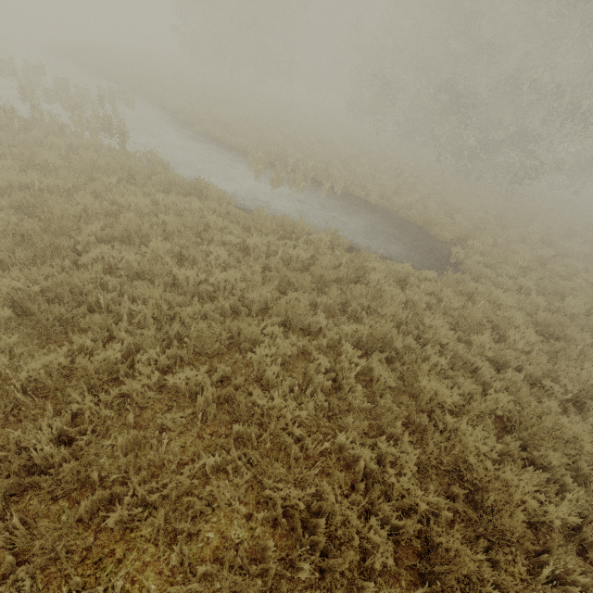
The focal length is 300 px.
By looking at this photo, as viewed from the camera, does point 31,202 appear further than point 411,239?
No

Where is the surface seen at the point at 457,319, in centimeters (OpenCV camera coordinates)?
(368, 52, 679)

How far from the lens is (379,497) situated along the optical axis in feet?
12.3

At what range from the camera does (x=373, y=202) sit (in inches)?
516

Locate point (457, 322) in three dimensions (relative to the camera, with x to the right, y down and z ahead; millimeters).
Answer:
(3937, 647, 7262)

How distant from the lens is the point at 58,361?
11.7 feet

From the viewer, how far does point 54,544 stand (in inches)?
102

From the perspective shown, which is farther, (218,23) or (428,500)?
(218,23)

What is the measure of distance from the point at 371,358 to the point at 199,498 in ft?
11.0

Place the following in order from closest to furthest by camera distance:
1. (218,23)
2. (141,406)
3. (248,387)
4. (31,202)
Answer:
1. (141,406)
2. (248,387)
3. (31,202)
4. (218,23)

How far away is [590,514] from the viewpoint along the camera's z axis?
13.4 ft

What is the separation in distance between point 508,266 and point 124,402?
11.3m

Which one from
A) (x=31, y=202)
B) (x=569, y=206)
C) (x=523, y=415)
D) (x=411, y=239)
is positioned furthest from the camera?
(x=569, y=206)

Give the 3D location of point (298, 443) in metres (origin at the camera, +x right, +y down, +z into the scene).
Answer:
(0.03, 2.00, 4.03)

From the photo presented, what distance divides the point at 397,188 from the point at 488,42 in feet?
32.2

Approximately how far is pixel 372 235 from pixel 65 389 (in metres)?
9.27

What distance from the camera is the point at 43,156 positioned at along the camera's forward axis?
7.59 meters

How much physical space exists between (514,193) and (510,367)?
1876cm

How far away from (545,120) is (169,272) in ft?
68.0

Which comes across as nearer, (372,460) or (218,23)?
(372,460)

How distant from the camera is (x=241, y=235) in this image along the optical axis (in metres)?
7.31

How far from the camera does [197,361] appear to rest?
4.64 m

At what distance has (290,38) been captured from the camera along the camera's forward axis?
2933 centimetres
